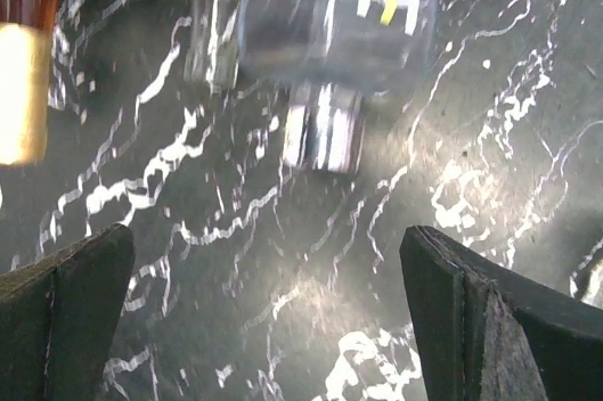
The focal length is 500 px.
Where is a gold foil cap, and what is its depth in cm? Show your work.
Pixel: (16, 44)
Endpoints: (15, 164), (16, 24)
Size in pixels = √((16 - 15)² + (164 - 24)²) = 140 px
Real size ≈ 6.6 cm
Depth = focal length × real size / size in pixels = 500 × 6.6 / 140 = 23.6 cm
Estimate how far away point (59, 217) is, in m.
0.378
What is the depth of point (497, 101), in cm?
32.3
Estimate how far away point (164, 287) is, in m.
0.365
